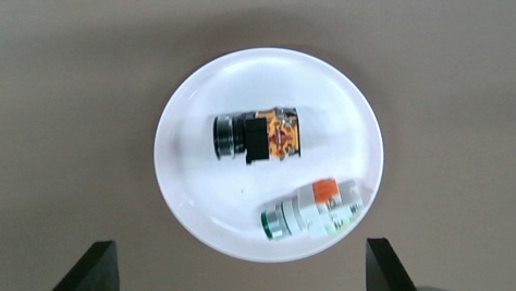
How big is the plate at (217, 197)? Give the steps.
Physical size: about 18.5 cm
Opposite edges: (155, 155), (383, 155)
Size in the image = 383 - 155 = 228 px
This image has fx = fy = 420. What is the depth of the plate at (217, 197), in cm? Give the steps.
Distance from the camera = focal length * physical size / size in the image = 420 * 18.5 / 228 = 34.1 cm
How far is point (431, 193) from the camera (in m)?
0.363
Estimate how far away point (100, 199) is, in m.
0.370
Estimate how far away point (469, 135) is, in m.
0.350
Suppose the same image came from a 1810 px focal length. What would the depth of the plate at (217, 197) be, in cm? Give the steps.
Distance from the camera = focal length * physical size / size in the image = 1810 * 18.5 / 228 = 146.9 cm
